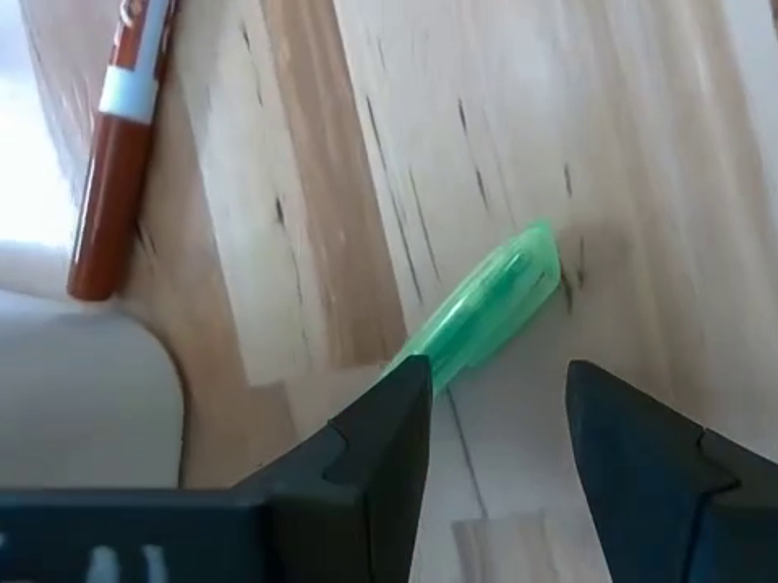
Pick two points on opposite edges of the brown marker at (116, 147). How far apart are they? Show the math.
Actual size ~ 1.3 cm
Edges: (92, 143), (148, 153)
Size in the image = sqrt((148 - 92)**2 + (153 - 143)**2) = 57 px
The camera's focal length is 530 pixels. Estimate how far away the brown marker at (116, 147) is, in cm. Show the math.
Depth = focal length * actual size / size in the image = 530 * 1.3 / 57 = 12.1 cm
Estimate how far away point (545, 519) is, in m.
0.111
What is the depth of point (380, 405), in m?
0.081
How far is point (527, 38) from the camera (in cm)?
10.6
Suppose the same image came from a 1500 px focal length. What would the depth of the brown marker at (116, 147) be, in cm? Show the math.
Depth = focal length * actual size / size in the image = 1500 * 1.3 / 57 = 34.2 cm
